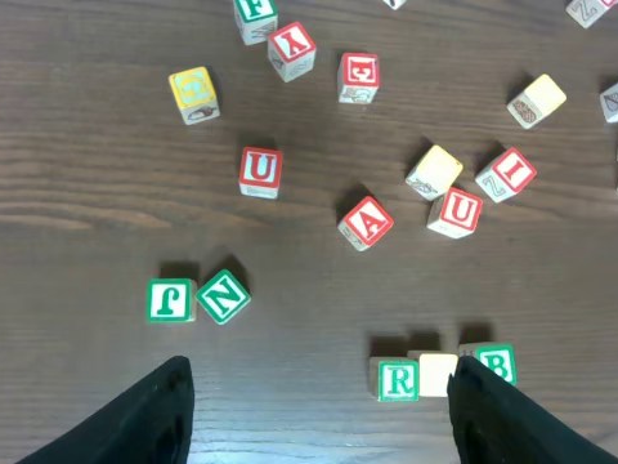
- Trimming the image from the top edge downward, which of the yellow block at (193, 90) or the green-framed cube at (394, 371) stays visible longer?
= the green-framed cube
- Which of the green-framed cube at (394, 371) or the green-edged block at (222, 297) leaves more empty space between itself and the bottom of the image?
= the green-edged block
- If a sheet were pulled sideways across the picture so it covered the green-framed cube at (394, 371) before the yellow cube at (542, 97), which side would it come from, left or right?
= left
- If pixels are streamed from the bottom row upward, does the green-edged block at (222, 297) arrive before the yellow block at (193, 90)?
= yes
- To line the yellow block at (193, 90) up vertically with the green-framed cube at (394, 371) in the picture, must the yellow block at (193, 90) slide to the right?
= yes
- Tallying items from right to left across the image, does the green-edged block at (222, 297) get tallied before the yellow cube at (542, 97)?
= no
